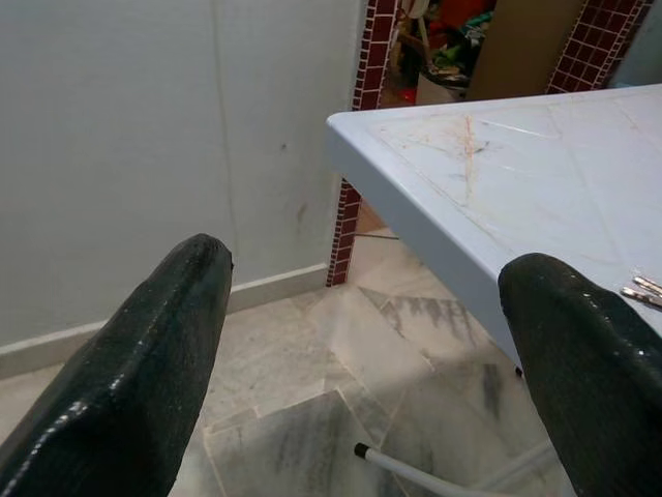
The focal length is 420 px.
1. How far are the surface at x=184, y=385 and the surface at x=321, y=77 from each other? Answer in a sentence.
The distance from the surface at x=184, y=385 to the surface at x=321, y=77 is 90.4 centimetres.
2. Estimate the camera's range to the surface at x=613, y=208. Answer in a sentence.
The estimated depth of the surface at x=613, y=208 from the camera is 35.9 centimetres.
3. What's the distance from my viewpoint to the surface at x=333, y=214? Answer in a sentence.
From the lens, the surface at x=333, y=214 is about 113.1 centimetres away.
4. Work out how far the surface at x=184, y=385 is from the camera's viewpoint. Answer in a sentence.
The distance from the camera to the surface at x=184, y=385 is 7.2 centimetres.
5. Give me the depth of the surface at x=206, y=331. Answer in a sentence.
Measured from the camera, the surface at x=206, y=331 is 8.4 centimetres away.
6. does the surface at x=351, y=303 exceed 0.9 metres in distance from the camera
Yes.
